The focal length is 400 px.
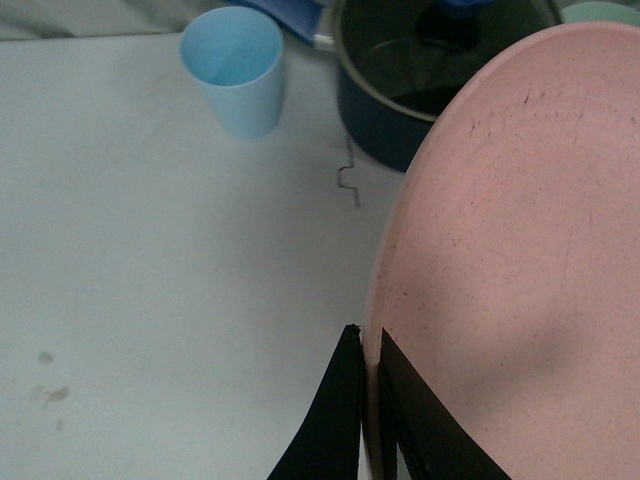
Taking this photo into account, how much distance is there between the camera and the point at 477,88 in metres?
0.119

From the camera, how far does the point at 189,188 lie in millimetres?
350

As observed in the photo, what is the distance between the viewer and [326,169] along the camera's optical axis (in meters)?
0.357

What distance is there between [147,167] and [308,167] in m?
0.144

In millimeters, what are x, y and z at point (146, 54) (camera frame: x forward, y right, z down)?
(392, -171, -189)

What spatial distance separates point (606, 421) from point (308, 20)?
1.030 ft

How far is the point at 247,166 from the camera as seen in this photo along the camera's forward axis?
1.171ft

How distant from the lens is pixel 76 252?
0.332 metres

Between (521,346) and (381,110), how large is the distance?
0.198 metres

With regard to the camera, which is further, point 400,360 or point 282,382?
point 282,382

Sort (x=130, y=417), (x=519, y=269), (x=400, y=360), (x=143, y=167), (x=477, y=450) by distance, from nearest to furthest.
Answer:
(x=477, y=450)
(x=400, y=360)
(x=519, y=269)
(x=130, y=417)
(x=143, y=167)

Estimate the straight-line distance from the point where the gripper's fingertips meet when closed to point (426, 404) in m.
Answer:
0.032

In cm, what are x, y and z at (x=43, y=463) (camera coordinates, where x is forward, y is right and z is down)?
(28.3, -19.7, 15.5)

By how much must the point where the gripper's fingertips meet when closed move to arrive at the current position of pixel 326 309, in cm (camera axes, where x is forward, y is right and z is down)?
(21.6, -0.3, 2.9)

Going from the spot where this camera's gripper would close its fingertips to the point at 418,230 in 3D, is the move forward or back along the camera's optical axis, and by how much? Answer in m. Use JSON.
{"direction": "forward", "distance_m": 0.021}

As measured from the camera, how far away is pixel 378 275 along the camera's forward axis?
0.091 m

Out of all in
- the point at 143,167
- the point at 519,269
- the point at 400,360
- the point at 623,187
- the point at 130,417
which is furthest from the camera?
the point at 143,167

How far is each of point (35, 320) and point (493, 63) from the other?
14.13 inches

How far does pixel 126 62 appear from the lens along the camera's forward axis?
38.9cm

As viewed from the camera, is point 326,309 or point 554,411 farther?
point 326,309

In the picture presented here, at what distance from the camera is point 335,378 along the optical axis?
0.079 m

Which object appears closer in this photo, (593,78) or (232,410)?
(593,78)

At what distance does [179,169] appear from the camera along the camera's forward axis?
355 mm

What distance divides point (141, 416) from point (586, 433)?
279mm

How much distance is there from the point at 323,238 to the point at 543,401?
0.719ft

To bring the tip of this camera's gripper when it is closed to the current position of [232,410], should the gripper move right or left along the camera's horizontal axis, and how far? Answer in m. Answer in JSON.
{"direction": "left", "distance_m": 0.073}

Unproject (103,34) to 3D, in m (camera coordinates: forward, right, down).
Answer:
(0.389, -0.213, -0.208)
